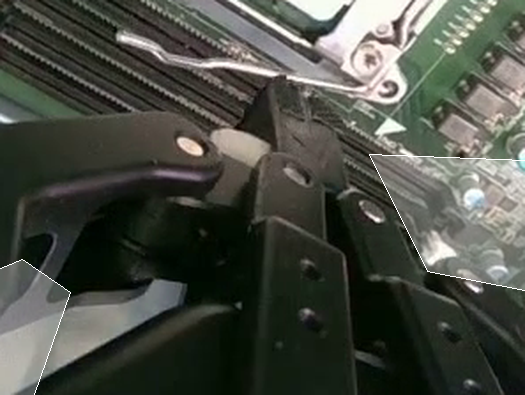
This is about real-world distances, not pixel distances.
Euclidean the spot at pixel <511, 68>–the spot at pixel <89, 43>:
0.113 m.
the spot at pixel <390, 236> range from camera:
0.120 m.
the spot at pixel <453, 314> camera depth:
0.101 m.
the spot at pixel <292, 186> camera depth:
0.117 m.
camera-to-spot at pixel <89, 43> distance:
0.186 m.
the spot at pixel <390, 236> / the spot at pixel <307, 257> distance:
0.029 m.
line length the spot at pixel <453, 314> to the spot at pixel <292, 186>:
0.033 m.
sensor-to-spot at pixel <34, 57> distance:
0.189 m.
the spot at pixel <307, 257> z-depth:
0.096 m.
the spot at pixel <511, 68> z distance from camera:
0.186 m.
